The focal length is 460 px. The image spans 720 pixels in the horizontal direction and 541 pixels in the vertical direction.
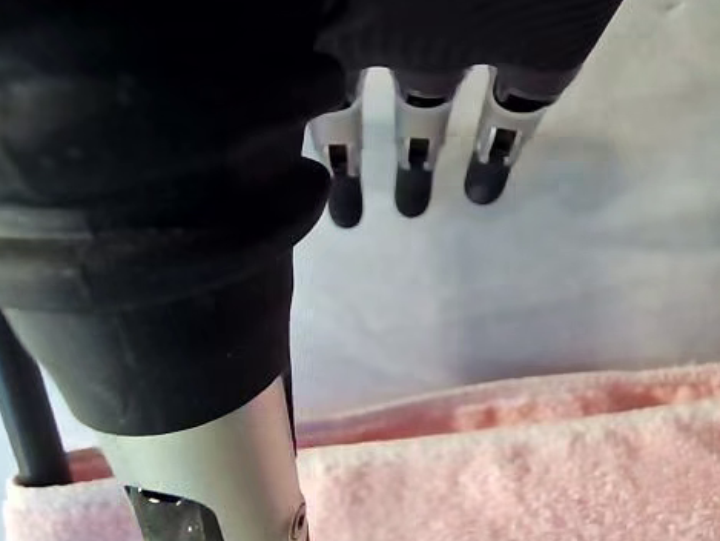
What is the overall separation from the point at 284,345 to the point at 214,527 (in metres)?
0.038

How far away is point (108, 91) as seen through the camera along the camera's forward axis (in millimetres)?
47

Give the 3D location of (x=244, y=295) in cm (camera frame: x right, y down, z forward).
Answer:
(-1.6, 0.4, 6.8)

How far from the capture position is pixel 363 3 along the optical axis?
0.209 ft

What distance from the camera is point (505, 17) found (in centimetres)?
7.8

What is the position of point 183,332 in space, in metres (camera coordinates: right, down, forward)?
(-0.023, 0.008, 0.064)

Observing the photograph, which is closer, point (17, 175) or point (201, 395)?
point (17, 175)

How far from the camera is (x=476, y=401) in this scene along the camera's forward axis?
21.6 centimetres

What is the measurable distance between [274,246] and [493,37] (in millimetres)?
57

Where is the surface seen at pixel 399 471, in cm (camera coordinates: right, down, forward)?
(1.8, 9.0, 20.7)

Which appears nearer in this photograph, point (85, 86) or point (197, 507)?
point (85, 86)

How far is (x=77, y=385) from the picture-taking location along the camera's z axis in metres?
0.067

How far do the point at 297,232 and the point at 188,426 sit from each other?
3.6 cm

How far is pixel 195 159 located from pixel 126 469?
57mm

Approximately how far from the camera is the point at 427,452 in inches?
8.21

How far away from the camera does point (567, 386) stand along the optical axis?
8.15 inches

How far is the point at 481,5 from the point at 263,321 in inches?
2.43

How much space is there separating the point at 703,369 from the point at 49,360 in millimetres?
241

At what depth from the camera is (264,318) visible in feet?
0.246

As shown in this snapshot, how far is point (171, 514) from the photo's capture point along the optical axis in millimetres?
86
